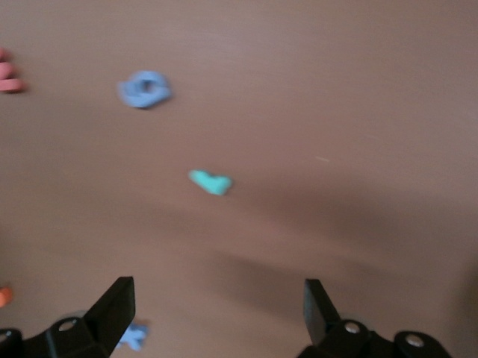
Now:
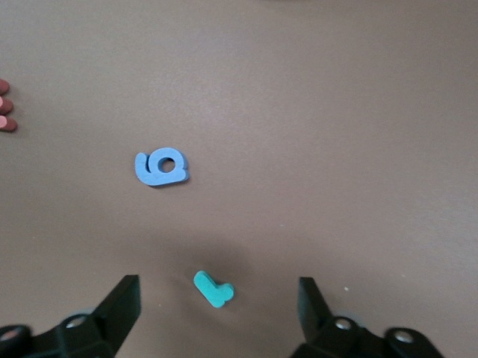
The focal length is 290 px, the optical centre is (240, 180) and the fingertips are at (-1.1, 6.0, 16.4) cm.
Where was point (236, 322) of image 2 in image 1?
[238, 206]
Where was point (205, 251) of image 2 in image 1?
[196, 152]
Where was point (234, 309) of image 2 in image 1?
[234, 196]
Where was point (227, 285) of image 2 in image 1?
[224, 176]
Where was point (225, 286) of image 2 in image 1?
[222, 177]
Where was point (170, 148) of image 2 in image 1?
[148, 72]
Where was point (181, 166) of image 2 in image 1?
[162, 85]
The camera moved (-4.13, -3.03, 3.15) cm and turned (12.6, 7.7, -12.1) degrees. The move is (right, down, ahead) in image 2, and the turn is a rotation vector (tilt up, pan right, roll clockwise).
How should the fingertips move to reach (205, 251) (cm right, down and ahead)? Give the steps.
Same point in image 1: (196, 152)
Lens distortion: small
Corrected for the turn = (196, 152) rotated by (-12.6, -7.7, 12.1) degrees = (156, 203)
Shift in x = 156 - 205 = -49 px
Pixels from centre = 156 - 240 = -84 px
Depth = (focal length * move right - pixels from centre * move ahead) / shift = (290 * (-4.13) - (-84) * 3.15) / (-49) = (-1197.7 - (-264.6)) / (-49) = -933.1 / (-49) = 19.0 cm
Right of the camera = (x - centre x) * depth / focal length = (205 - 240) * 19.0 / 290 = -2.3 cm
Down from the camera = (y - centre y) * depth / focal length = (251 - 180) * 19.0 / 290 = 4.7 cm
From the fingertips = (right, down, depth) - fingertips = (-2.3, 4.7, 19.0) - (-1.1, 6.0, 16.4) = (-1.2, -1.3, 2.6) cm
Between the fingers? no
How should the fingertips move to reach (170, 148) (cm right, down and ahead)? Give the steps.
Same point in image 1: (148, 72)
Lens distortion: small
Corrected for the turn = (148, 72) rotated by (-12.6, -7.7, 12.1) degrees = (129, 116)
Shift in x = 129 - 170 = -41 px
Pixels from centre = 129 - 240 = -111 px
Depth = (focal length * move right - pixels from centre * move ahead) / shift = (290 * (-4.13) - (-111) * 3.15) / (-41) = (-1197.7 - (-349.65)) / (-41) = -848.05 / (-41) = 20.7 cm
Right of the camera = (x - centre x) * depth / focal length = (170 - 240) * 20.7 / 290 = -5.0 cm
Down from the camera = (y - centre y) * depth / focal length = (148 - 180) * 20.7 / 290 = -2.3 cm
From the fingertips = (right, down, depth) - fingertips = (-5.0, -2.3, 20.7) - (-1.1, 6.0, 16.4) = (-3.9, -8.3, 4.3) cm
Between the fingers? no
